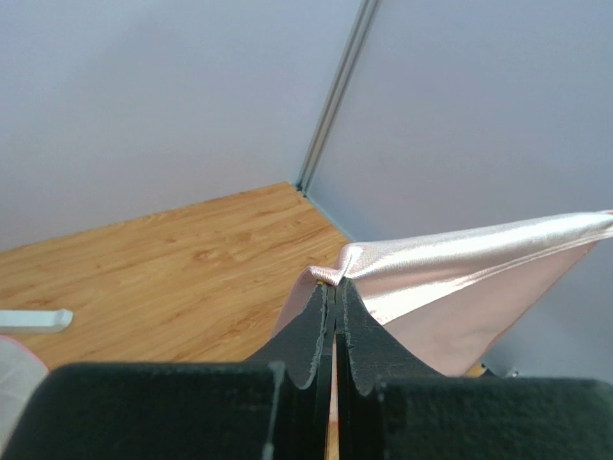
<question>I'm wondering how far the spot at column 491, row 122 is from the spot at column 497, row 137. In inches, please.</question>
<answer>roughly 1.2 inches</answer>
<question>Camera distance of the spot at column 593, row 389, in inches?</question>
<answer>roughly 1.2 inches</answer>
<question>Compare the depth of the spot at column 491, row 122 and the spot at column 277, row 108; which is closer to the camera?</question>
<answer>the spot at column 491, row 122</answer>
<question>How much farther from the viewer is the spot at column 333, row 78 than the spot at column 32, row 84, in inches?</question>
<answer>roughly 16.2 inches</answer>
<question>From this vantage point, how far off is the spot at column 544, row 358, in inches?</question>
<answer>roughly 33.2 inches</answer>
<question>How far apart, point to point, are the spot at column 277, row 108 and the spot at column 544, row 358, in inches?</question>
<answer>roughly 31.9 inches</answer>
<question>What's the straight distance from the spot at column 32, row 84 over to the spot at column 593, row 389, in inches?</question>
<answer>roughly 29.1 inches</answer>
<question>What's the camera's distance to the spot at column 497, row 137, in inches?</question>
<answer>roughly 31.5 inches</answer>
